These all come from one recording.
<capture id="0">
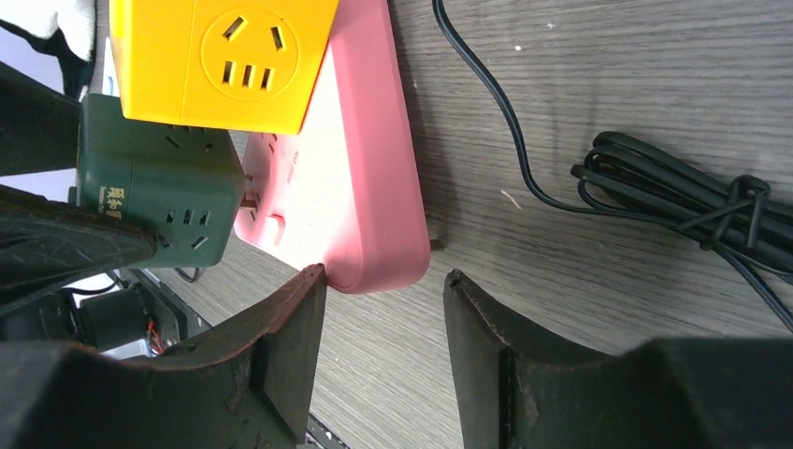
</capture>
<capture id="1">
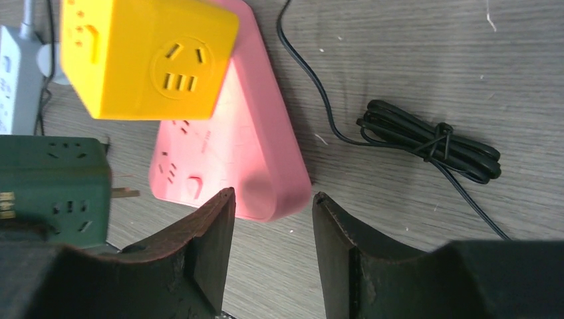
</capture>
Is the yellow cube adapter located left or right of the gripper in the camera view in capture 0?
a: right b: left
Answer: b
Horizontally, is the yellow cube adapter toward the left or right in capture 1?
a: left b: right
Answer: a
